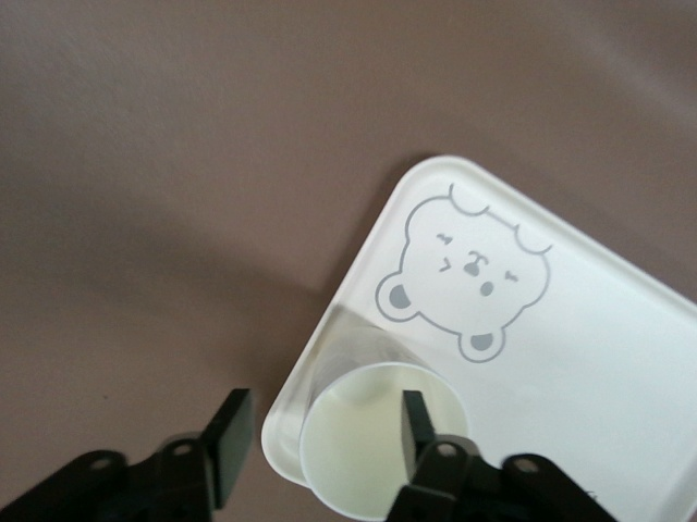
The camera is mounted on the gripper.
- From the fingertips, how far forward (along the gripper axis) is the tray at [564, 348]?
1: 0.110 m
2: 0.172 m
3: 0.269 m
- 1: 0.110 m
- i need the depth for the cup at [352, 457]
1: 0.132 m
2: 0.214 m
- 2: 0.214 m
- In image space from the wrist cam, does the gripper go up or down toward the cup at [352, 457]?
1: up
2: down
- 2: down
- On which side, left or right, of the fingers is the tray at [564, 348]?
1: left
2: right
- 2: right
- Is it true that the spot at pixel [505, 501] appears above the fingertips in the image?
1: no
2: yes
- 1: no
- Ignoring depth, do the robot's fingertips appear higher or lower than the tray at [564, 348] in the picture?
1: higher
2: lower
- 2: lower
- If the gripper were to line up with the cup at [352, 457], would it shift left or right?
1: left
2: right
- 2: right
